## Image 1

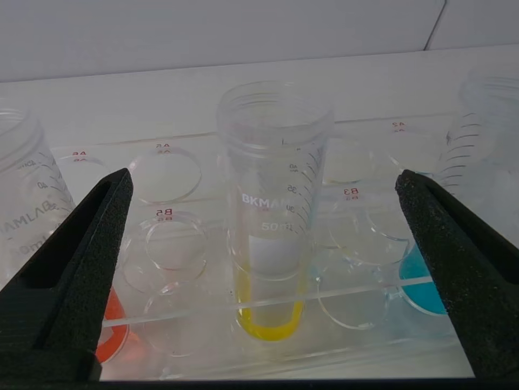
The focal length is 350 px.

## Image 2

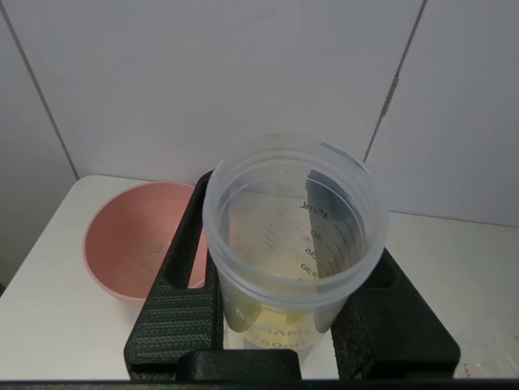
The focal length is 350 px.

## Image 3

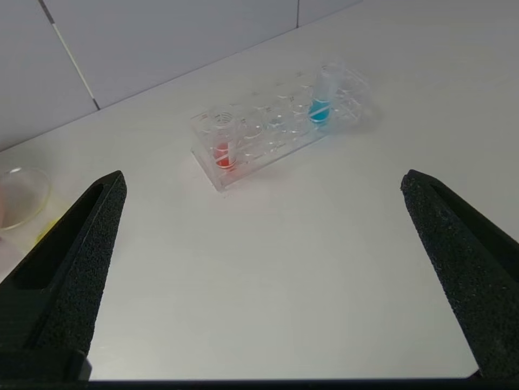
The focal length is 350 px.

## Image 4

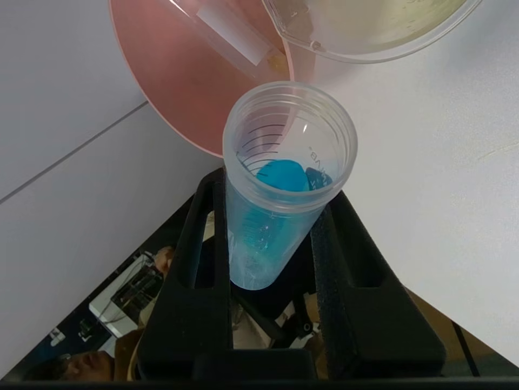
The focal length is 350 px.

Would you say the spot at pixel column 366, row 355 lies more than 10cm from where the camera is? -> no
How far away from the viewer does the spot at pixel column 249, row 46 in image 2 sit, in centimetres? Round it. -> roughly 34cm
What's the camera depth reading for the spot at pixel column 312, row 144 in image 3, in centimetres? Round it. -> roughly 52cm
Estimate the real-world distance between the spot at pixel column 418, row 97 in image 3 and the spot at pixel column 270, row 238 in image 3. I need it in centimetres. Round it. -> roughly 34cm
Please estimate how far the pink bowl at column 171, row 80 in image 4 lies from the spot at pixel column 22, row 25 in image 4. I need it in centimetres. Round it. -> roughly 11cm
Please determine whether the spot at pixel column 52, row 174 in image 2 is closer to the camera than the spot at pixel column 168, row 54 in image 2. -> no
